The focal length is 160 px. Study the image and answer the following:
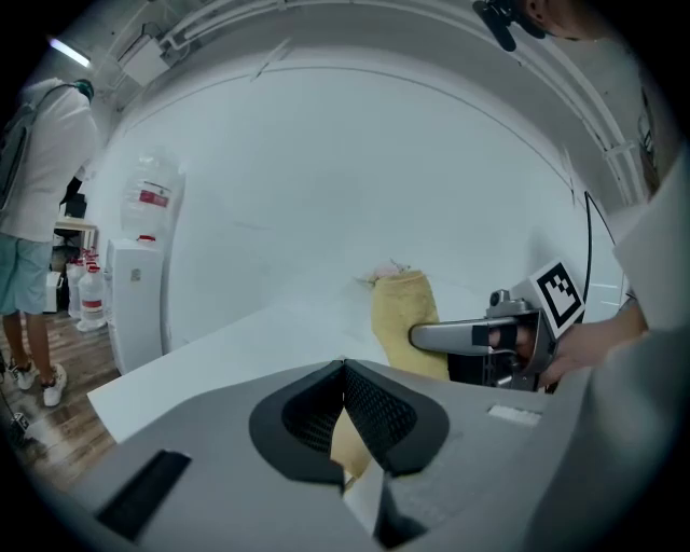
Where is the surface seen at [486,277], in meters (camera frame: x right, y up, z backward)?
(0.635, -0.007, -0.594)

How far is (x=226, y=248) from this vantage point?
633mm

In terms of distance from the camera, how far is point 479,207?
1.903 ft

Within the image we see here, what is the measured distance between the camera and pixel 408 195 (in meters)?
0.59

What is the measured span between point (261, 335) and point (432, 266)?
64.7 cm

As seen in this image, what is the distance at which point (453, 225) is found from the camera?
58.9 centimetres

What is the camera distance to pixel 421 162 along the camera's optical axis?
582 millimetres

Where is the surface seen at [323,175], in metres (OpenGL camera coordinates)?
(-0.085, 0.415, -0.605)

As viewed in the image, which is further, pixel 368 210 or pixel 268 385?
pixel 368 210

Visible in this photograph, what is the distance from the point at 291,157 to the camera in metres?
0.61

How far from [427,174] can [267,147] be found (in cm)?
73.5

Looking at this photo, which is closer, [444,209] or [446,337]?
[446,337]

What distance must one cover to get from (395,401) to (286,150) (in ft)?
2.88

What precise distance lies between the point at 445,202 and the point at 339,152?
0.50 m

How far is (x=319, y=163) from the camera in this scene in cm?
60.3

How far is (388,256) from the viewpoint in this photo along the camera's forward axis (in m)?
0.61

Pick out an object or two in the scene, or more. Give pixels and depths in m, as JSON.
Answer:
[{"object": "cloth", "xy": [404, 319], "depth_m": 0.167}]

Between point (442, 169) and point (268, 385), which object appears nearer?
point (268, 385)
